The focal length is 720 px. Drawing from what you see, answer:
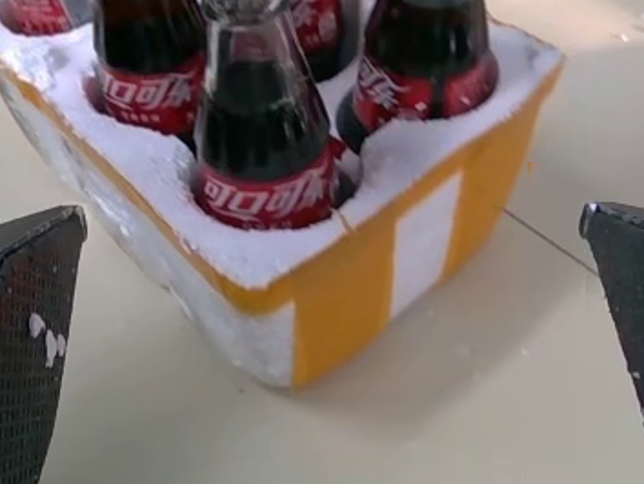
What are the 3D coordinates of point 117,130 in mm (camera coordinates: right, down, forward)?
(-81, -44, 275)

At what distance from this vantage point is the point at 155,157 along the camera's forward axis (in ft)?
0.871

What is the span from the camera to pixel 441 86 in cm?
27.1

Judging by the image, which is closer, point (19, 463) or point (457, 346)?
point (19, 463)

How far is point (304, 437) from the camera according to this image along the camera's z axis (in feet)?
0.981

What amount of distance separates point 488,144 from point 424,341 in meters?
0.094

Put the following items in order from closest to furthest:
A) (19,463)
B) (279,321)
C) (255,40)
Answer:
(19,463) < (255,40) < (279,321)

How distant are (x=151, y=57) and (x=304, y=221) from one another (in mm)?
89

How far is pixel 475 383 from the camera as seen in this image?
0.314 meters

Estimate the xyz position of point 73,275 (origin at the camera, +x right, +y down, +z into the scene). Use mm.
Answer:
(-33, 4, 92)

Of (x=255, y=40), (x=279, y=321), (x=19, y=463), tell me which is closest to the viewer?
(x=19, y=463)

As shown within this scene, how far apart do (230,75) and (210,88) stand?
11 mm

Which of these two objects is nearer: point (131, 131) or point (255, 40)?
point (255, 40)

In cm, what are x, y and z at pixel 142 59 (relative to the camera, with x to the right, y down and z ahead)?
(-6.9, -7.1, 27.0)

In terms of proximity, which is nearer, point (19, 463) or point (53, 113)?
point (19, 463)

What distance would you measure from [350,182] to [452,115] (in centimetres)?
4.8

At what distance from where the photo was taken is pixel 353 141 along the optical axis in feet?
0.979

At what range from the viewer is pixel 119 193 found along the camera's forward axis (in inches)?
11.05

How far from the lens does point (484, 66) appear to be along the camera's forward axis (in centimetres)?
27.4

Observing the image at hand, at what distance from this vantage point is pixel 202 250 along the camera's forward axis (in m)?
0.238

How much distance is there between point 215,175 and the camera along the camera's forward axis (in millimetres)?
243

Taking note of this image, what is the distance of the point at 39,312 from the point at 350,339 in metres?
0.227

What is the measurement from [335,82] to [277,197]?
0.106 meters
